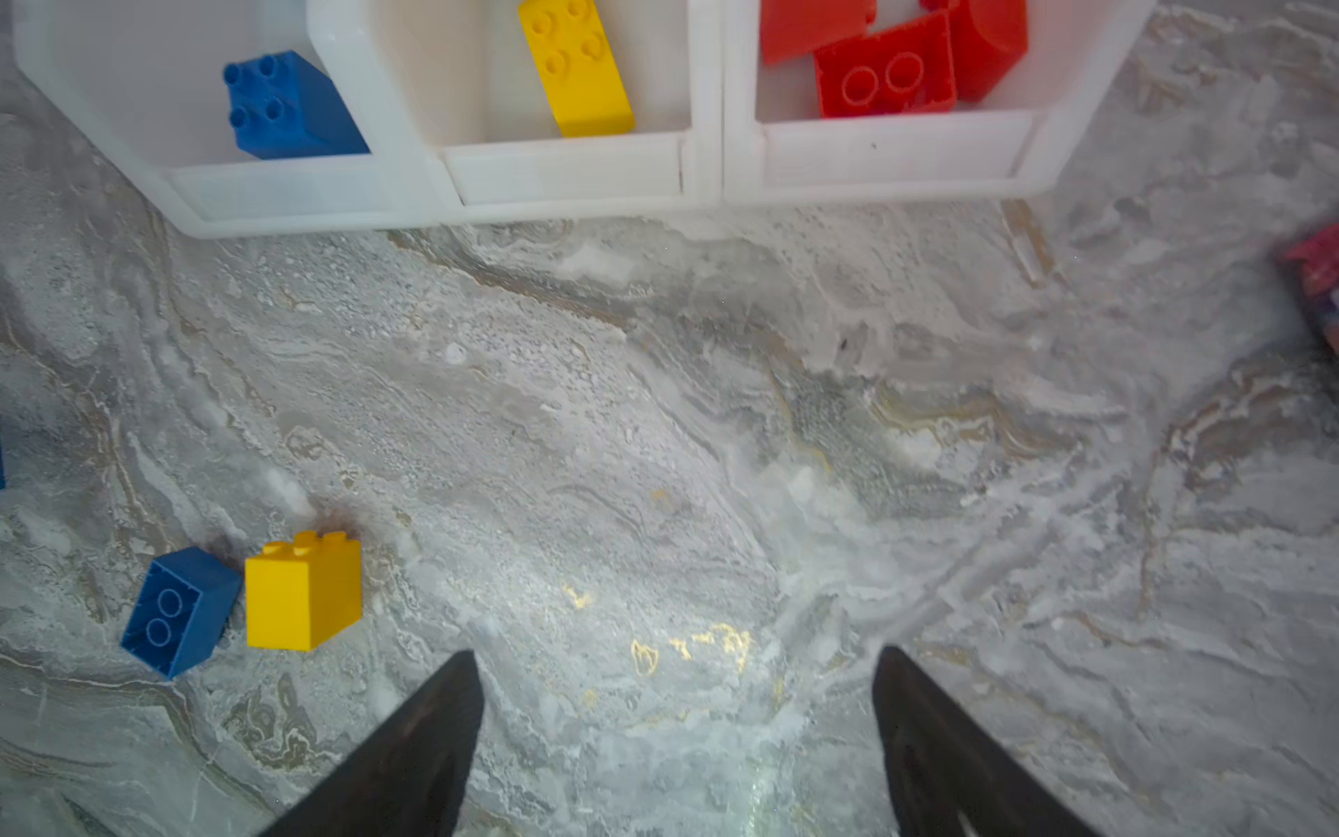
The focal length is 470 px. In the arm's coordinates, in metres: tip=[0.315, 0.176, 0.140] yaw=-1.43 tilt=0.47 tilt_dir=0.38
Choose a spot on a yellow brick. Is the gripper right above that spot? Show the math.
Yellow brick: at (565, 30)
Spot straight below the gripper: (701, 520)
Gap right in the picture ≈ -0.056 m
Gap up in the picture ≈ 0.198 m
Picture right, in the arm's axes = (cos(yaw), sin(yaw)) = (cos(-1.43), sin(-1.43)) = (0.140, -0.990)
Picture up, in the arm's axes = (-sin(yaw), cos(yaw)) = (0.990, 0.140)
Move = gap right * picture right + gap up * picture up = -0.056 * (0.140, -0.990) + 0.198 * (0.990, 0.140) = (0.188, 0.083) m
Goal = tip + move = (0.315, 0.176) + (0.188, 0.083) = (0.503, 0.259) m
Distance to move = sqrt(0.188^2 + 0.083^2) = 0.206 m
Lined up (within 0.02 m)? 0.206 >= 0.02, so no
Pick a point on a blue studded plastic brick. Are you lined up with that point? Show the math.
Blue studded plastic brick: at (188, 594)
Spot straight below the gripper: (701, 520)
Gap right in the picture ≈ -0.255 m
Gap up in the picture ≈ -0.037 m
Picture right, in the arm's axes = (cos(yaw), sin(yaw)) = (cos(-1.43), sin(-1.43)) = (0.140, -0.990)
Picture up, in the arm's axes = (-sin(yaw), cos(yaw)) = (0.990, 0.140)
Move = gap right * picture right + gap up * picture up = -0.255 * (0.140, -0.990) + (-0.037) * (0.990, 0.140) = (-0.072, 0.247) m
Goal = tip + move = (0.315, 0.176) + (-0.072, 0.247) = (0.243, 0.423) m
Distance to move = sqrt((-0.072)^2 + 0.247^2) = 0.257 m
Lined up (within 0.02 m)? 0.257 >= 0.02, so no
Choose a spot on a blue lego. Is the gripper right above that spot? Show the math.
Blue lego: at (290, 117)
Spot straight below the gripper: (701, 520)
Gap right in the picture ≈ -0.164 m
Gap up in the picture ≈ 0.160 m
Picture right, in the arm's axes = (cos(yaw), sin(yaw)) = (cos(-1.43), sin(-1.43)) = (0.140, -0.990)
Picture up, in the arm's axes = (-sin(yaw), cos(yaw)) = (0.990, 0.140)
Move = gap right * picture right + gap up * picture up = -0.164 * (0.140, -0.990) + 0.160 * (0.990, 0.140) = (0.135, 0.185) m
Goal = tip + move = (0.315, 0.176) + (0.135, 0.185) = (0.450, 0.361) m
Distance to move = sqrt(0.135^2 + 0.185^2) = 0.229 m
Lined up (within 0.02 m)? 0.229 >= 0.02, so no
